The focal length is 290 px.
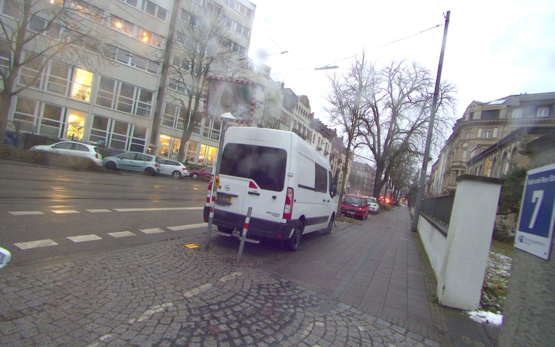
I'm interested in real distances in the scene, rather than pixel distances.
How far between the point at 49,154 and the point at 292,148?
16.0 meters

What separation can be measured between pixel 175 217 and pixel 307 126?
209 feet

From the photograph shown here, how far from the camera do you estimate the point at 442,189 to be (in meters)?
64.2

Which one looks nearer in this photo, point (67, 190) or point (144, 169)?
point (67, 190)

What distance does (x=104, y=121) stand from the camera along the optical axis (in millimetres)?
31784

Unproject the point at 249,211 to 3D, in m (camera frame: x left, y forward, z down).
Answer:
(0.60, 5.85, 0.59)

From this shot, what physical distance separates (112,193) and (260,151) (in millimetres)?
6836

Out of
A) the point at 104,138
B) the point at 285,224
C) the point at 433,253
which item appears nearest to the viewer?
the point at 285,224

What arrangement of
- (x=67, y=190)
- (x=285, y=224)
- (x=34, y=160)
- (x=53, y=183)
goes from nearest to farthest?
1. (x=285, y=224)
2. (x=67, y=190)
3. (x=53, y=183)
4. (x=34, y=160)

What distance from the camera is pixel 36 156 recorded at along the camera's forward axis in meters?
15.0

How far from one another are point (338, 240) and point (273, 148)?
4.15 metres

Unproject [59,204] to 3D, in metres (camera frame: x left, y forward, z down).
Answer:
(5.14, 6.70, 0.53)

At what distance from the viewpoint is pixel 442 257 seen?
5.42m

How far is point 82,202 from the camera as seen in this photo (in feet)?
24.7

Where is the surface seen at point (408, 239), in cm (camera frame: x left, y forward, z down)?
(-533, 1173, 229)

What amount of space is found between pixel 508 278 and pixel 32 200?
428 inches

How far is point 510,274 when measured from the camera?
265 inches

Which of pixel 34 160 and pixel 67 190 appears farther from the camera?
pixel 34 160

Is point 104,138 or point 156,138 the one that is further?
point 156,138

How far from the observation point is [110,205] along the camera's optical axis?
7808mm

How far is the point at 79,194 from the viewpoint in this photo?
8.51m

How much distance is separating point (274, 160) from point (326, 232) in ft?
15.4

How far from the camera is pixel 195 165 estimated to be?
38.2 metres
